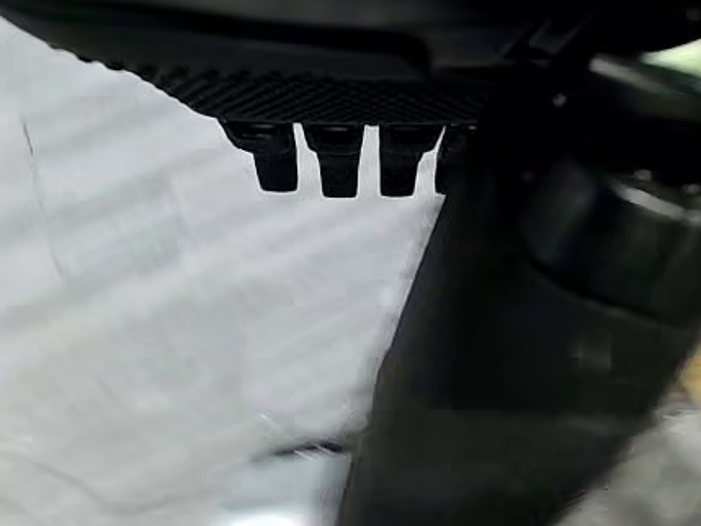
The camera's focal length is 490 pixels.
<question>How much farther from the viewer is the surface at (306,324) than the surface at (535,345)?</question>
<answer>roughly 0.60 m</answer>
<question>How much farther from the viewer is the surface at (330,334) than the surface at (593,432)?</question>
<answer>roughly 0.59 m</answer>
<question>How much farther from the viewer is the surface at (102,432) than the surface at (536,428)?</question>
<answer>roughly 0.58 m</answer>
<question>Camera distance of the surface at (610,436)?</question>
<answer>roughly 0.06 m</answer>
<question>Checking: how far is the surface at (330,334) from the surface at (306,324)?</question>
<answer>roughly 0.04 m</answer>
